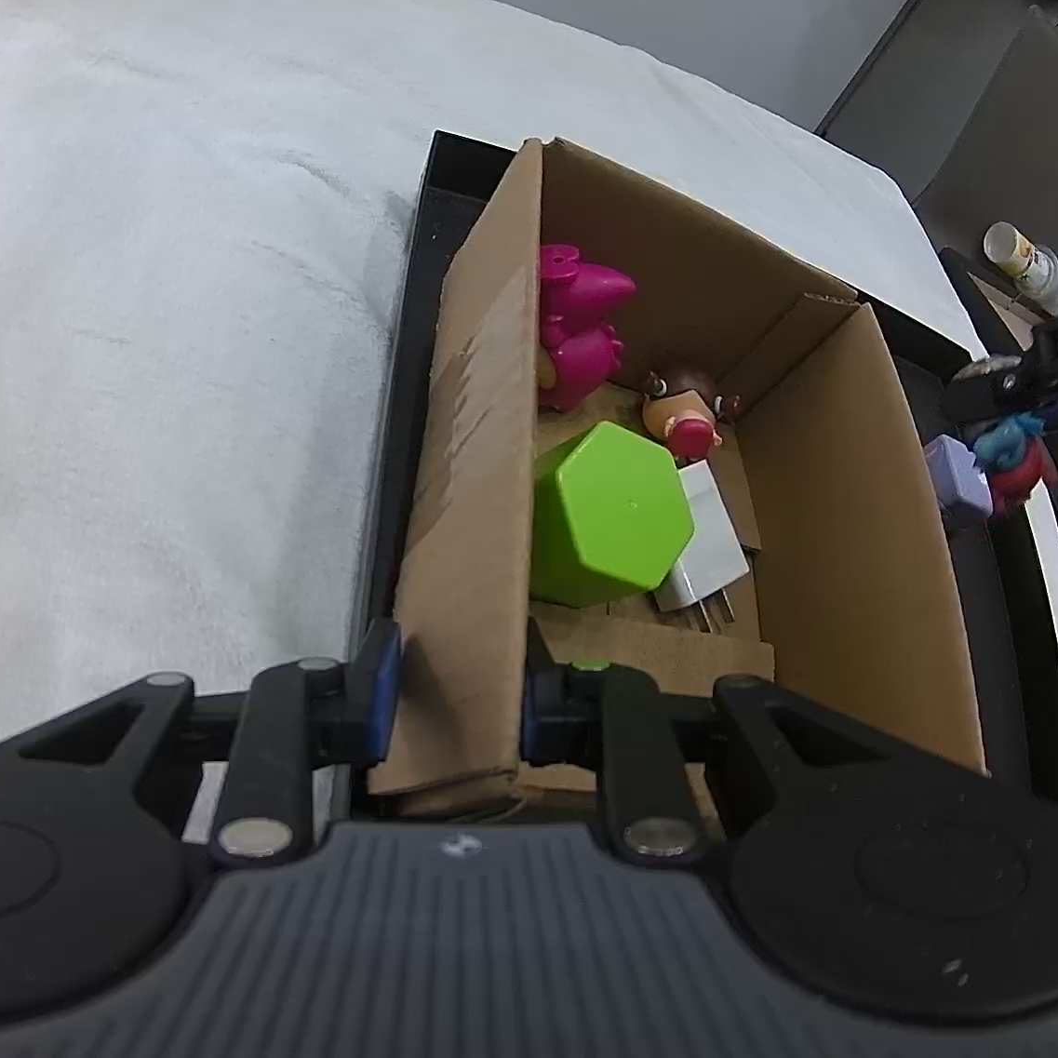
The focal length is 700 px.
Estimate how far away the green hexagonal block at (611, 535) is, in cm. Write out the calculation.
Actual size: about 5.2 cm
Edge pixels: (609, 600), (617, 425)
Size in pixels = sqrt((617 - 609)^2 + (600 - 425)^2) = 175 px
Depth = focal length * actual size / size in pixels = 700 * 5.2 / 175 = 20.8 cm
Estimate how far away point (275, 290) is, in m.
0.277
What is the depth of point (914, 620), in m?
0.184
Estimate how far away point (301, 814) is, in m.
0.062
